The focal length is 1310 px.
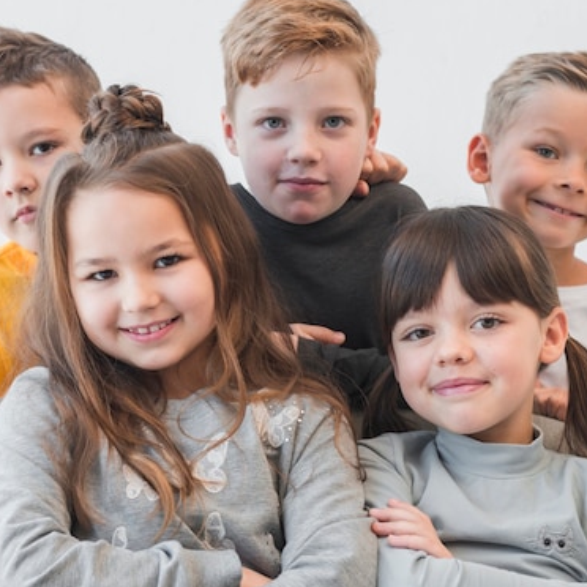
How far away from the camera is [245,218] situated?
4.92 ft

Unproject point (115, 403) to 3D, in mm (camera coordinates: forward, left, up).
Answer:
(1415, 193, -119)

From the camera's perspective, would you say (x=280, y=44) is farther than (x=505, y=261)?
Yes

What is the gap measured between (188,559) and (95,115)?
515mm

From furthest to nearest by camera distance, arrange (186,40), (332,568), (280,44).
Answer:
1. (186,40)
2. (280,44)
3. (332,568)

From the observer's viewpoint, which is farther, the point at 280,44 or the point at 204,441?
the point at 280,44

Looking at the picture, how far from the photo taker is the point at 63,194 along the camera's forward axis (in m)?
1.42

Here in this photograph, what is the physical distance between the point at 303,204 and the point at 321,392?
0.39 metres

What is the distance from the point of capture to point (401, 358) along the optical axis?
147 centimetres

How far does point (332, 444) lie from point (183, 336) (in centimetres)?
20

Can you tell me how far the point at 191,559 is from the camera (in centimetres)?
126

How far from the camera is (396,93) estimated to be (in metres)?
2.78

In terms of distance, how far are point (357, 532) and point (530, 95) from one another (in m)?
0.80

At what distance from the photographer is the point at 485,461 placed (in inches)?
57.3

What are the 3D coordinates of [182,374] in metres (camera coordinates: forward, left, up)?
(1.47, 0.13, -0.09)

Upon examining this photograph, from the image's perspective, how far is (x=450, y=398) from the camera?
142cm

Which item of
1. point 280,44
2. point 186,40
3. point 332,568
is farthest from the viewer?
point 186,40

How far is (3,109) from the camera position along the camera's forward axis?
1759 mm

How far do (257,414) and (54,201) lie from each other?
1.05ft

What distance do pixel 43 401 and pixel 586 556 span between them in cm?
61

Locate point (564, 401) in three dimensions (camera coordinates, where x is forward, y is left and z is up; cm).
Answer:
(163, -34, -13)

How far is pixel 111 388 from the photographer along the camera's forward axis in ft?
4.66
